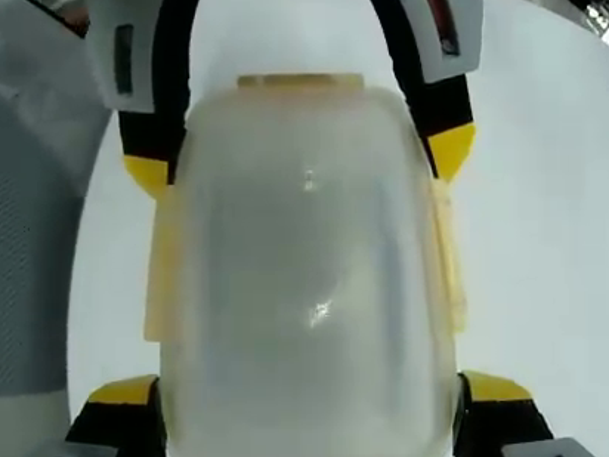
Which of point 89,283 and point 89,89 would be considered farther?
point 89,89

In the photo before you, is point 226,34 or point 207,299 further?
point 226,34

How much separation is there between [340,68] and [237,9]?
15.5cm

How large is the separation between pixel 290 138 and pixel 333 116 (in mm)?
29

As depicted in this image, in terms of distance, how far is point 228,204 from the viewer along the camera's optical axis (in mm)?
160

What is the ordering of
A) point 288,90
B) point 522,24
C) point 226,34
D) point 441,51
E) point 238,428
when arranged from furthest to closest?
point 522,24 > point 226,34 > point 288,90 > point 238,428 > point 441,51

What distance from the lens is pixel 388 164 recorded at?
16.8 centimetres

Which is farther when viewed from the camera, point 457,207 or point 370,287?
point 457,207

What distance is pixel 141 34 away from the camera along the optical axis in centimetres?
6.6

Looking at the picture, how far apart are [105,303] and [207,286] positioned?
0.307ft

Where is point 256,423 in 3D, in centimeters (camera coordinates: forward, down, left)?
(12.7, 9.3, 2.3)

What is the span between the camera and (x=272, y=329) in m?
0.144

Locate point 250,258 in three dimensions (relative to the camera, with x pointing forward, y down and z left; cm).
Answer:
(15.5, 1.5, 2.7)

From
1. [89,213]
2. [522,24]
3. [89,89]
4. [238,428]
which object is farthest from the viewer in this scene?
[522,24]

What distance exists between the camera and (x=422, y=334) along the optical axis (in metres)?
0.139

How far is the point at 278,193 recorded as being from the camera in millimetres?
165

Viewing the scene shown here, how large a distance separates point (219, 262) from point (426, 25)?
13.4cm

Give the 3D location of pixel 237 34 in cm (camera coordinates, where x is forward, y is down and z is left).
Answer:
(26.2, -19.1, 6.6)

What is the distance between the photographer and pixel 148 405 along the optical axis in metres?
0.075

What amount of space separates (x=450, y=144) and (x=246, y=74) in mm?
198

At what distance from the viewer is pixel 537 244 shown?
0.190 meters

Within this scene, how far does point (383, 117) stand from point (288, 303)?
11.7 centimetres

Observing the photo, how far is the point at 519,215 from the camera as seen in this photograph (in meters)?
0.198
